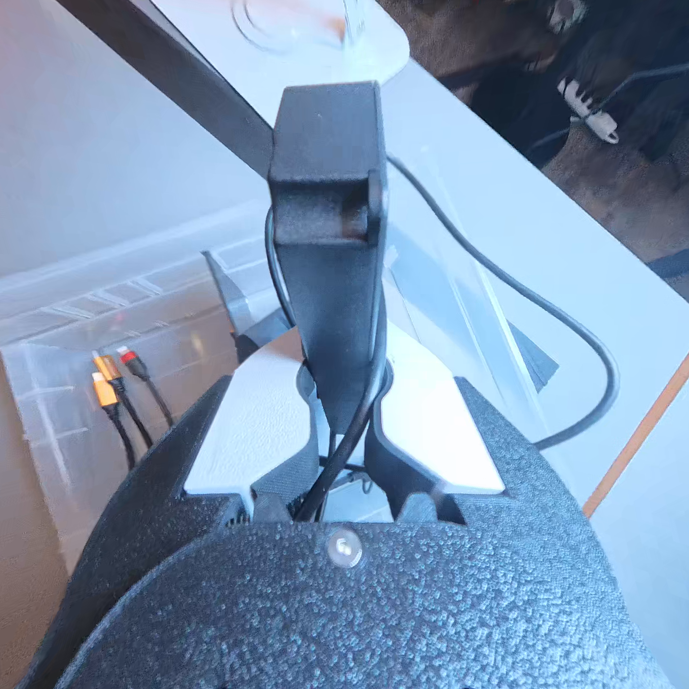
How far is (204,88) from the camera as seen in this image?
27.0 centimetres

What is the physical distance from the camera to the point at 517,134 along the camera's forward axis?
1009 millimetres

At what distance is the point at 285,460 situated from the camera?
0.068m

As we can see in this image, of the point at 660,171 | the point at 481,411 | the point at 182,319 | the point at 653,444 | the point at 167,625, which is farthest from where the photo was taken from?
the point at 660,171

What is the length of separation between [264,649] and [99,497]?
0.243 metres

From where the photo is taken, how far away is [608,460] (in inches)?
10.41

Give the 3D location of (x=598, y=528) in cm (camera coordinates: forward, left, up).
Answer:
(25.7, -22.5, -16.3)

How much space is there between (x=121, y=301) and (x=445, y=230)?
268 millimetres

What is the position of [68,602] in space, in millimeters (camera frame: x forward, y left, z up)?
(47, 44, -41)

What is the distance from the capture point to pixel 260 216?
0.165m

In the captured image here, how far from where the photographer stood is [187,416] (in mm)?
80

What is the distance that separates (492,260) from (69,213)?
379 millimetres

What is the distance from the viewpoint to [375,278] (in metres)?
0.061

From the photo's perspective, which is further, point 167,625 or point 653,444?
point 653,444

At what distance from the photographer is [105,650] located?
39mm

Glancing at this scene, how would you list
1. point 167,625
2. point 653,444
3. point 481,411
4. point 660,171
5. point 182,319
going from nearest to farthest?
point 167,625 < point 481,411 < point 182,319 < point 653,444 < point 660,171

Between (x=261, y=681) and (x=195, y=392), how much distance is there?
23.4cm

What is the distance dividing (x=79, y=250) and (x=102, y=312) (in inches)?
4.03

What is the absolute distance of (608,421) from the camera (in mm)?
268

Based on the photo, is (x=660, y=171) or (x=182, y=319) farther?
(x=660, y=171)

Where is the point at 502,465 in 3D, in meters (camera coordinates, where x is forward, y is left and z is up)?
(0.067, -0.037, -0.028)

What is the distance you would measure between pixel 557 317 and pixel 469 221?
0.123m

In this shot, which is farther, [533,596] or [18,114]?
[18,114]
